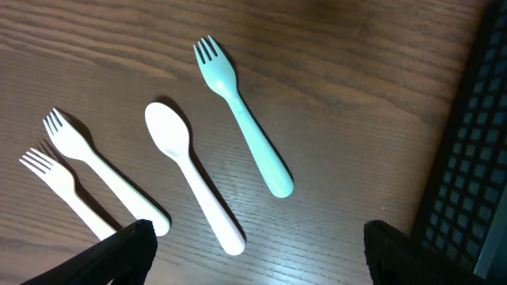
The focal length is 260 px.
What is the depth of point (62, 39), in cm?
23.5
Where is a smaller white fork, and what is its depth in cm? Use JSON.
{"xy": [48, 169], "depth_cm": 24.8}
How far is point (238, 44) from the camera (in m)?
0.23
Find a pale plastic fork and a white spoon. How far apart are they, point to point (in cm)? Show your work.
Pale plastic fork: pixel (215, 66), depth ≈ 22.2 cm
White spoon: pixel (166, 125), depth ≈ 23.1 cm
Difference in the image plane ≈ 6.8 cm
Depth difference = 23.1 − 22.2 = 0.9 cm
Distance = √(difference in the image plane² + depth difference²) = √(6.8² + 0.9²) = 6.9 cm
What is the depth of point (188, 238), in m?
0.25
